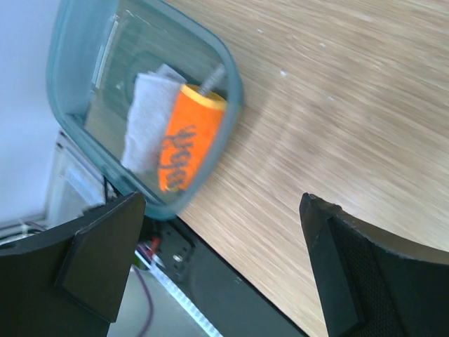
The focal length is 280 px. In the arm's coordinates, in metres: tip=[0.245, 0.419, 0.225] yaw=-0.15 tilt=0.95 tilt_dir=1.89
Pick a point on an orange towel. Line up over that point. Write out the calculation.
Orange towel: pixel (195, 121)
Going straight down, the gripper lands at: (316, 174)
Error right in the picture ≈ -0.129 m
Error up in the picture ≈ 0.061 m
Picture right, in the arm's axes = (cos(yaw), sin(yaw)) = (cos(-0.15), sin(-0.15)) = (0.989, -0.149)
Picture up, in the arm's axes = (-sin(yaw), cos(yaw)) = (0.149, 0.989)
Move = error right × picture right + error up × picture up = -0.129 × (0.989, -0.149) + 0.061 × (0.149, 0.989) = (-0.118, 0.080) m
New position = tip + move = (0.245, 0.419) + (-0.118, 0.080) = (0.127, 0.499) m
Distance to move = √((-0.118)² + 0.080²) = 0.143 m
Lined up already (within 0.02 m)? 0.143 ≥ 0.02, so no
